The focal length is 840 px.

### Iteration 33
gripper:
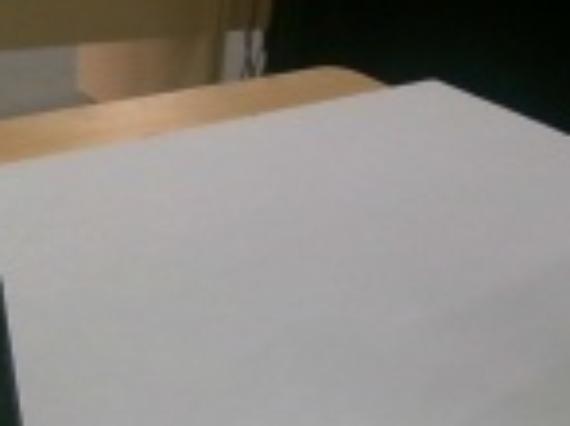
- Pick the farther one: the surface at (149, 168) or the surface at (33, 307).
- It would be the surface at (149, 168).

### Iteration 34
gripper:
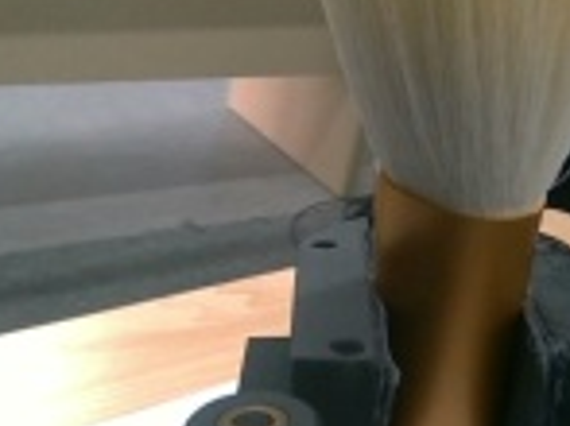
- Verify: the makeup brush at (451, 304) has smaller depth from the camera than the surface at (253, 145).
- yes

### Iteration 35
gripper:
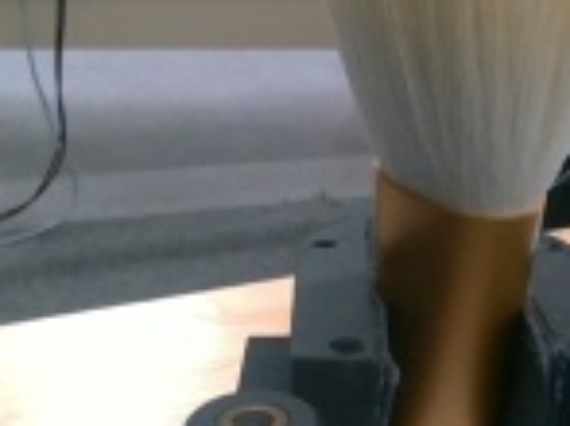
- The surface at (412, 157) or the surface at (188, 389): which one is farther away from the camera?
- Looks like the surface at (188, 389).
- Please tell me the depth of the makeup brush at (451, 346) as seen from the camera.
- Roughly 3.6in.
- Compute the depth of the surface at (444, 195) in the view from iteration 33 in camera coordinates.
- The camera is 19.1in from the surface at (444, 195) in the view from iteration 33.
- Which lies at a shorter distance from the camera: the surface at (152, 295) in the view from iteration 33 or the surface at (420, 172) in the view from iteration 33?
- The surface at (152, 295) in the view from iteration 33.
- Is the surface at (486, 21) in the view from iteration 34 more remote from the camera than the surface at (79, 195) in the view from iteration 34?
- no
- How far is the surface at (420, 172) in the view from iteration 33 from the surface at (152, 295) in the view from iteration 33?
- Approximately 8.4in.
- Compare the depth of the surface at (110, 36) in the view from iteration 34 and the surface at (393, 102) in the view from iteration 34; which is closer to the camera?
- The surface at (393, 102) in the view from iteration 34.
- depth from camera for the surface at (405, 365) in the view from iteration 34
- The surface at (405, 365) in the view from iteration 34 sits about 3.7in away.
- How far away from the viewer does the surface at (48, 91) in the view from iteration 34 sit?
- Its depth is about 96.1in.
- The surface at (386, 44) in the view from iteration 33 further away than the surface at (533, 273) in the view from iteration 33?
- yes
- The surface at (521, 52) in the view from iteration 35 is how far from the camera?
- The camera is 3.0in from the surface at (521, 52) in the view from iteration 35.
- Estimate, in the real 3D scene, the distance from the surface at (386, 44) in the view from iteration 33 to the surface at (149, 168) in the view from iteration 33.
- Straight line: 42.6in.
